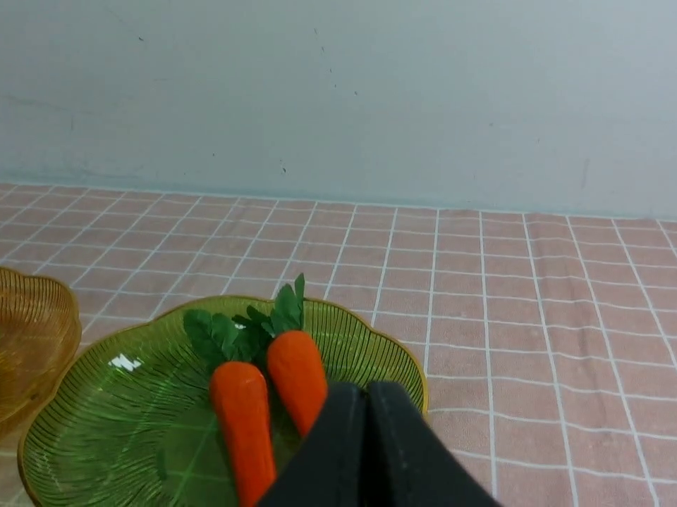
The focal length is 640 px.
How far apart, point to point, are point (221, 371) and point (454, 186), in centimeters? 43.8
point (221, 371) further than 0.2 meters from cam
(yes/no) yes
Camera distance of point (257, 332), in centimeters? 48.2
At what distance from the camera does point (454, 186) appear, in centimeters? 77.0
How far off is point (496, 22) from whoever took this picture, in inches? 26.2
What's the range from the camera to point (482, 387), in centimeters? 48.3
